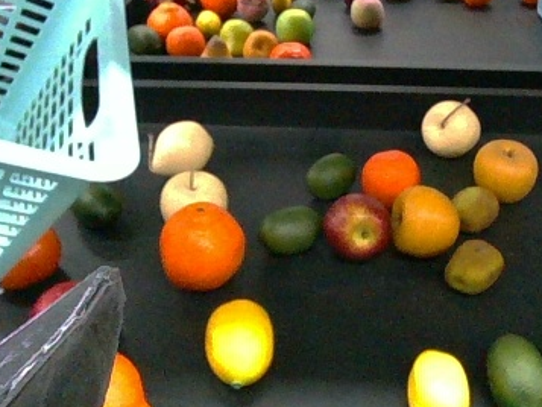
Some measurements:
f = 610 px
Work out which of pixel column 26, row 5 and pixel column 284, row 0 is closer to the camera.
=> Pixel column 26, row 5
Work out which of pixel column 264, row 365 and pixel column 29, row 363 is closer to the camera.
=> Pixel column 29, row 363
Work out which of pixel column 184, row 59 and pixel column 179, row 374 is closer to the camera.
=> Pixel column 179, row 374
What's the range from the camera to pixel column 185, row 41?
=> About 127.0 cm
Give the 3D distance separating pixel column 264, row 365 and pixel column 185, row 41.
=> About 86.4 cm
